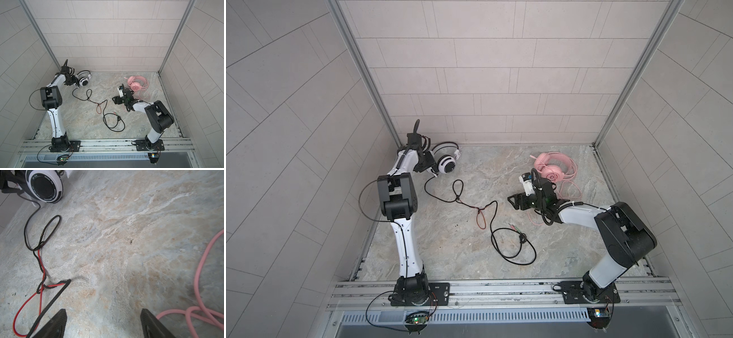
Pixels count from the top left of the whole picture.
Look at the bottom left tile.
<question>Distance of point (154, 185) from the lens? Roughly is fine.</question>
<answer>224 mm</answer>
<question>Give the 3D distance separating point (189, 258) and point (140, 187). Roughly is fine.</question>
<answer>179 mm</answer>
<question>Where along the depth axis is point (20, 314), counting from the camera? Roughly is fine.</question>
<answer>193 mm</answer>
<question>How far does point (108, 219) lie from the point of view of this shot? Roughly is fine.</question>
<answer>227 mm</answer>
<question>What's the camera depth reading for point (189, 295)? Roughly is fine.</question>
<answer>130 mm</answer>
